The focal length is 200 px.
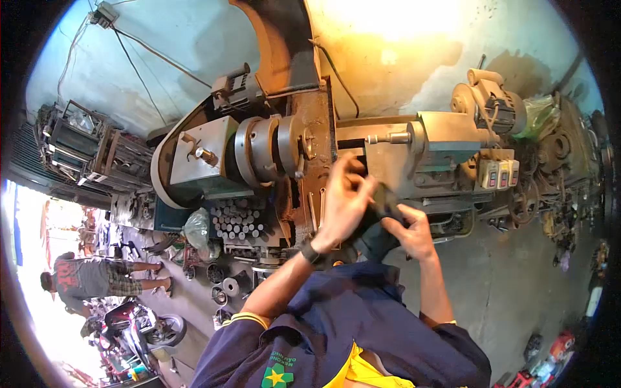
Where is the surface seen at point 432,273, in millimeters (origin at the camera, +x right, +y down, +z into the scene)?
(229, 148, 308)

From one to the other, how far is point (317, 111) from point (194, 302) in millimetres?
2138

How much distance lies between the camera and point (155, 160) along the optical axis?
1.476 ft

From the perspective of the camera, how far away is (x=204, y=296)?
1.598 m

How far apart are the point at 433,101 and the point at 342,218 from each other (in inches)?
46.19

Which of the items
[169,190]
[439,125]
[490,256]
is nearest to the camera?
[439,125]

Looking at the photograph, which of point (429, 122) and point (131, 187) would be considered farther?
point (131, 187)

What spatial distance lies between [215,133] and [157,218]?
2.469 feet

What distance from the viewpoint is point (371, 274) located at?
46.5 cm

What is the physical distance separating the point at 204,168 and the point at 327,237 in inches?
13.71

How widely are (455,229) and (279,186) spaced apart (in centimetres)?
111.3

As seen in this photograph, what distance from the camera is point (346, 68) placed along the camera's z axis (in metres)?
0.866

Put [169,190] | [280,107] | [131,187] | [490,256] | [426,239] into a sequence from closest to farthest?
[426,239] < [169,190] < [280,107] < [131,187] < [490,256]

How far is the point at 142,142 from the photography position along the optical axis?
135.4 centimetres

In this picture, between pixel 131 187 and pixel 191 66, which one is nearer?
pixel 191 66

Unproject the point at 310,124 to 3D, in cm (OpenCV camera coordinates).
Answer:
(-0.7, -25.4, 68.2)

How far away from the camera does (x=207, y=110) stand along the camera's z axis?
2.171ft

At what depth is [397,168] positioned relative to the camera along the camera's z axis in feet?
2.028

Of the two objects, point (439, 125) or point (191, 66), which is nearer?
point (439, 125)

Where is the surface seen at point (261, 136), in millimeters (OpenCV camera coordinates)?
(-112, -130, 417)

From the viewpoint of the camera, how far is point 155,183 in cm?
45.2

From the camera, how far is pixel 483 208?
967 millimetres

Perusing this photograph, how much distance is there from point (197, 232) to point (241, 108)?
73.5 centimetres
